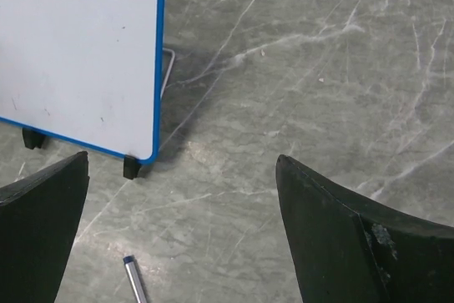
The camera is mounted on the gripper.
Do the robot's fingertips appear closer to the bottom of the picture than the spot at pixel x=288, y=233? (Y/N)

N

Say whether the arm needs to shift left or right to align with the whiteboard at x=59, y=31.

left

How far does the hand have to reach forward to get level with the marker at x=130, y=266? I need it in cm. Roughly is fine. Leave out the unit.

3

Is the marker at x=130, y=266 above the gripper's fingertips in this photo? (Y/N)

N

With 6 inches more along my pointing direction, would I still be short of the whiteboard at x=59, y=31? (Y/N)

Y

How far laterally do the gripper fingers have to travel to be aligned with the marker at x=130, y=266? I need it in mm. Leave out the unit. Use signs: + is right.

-66

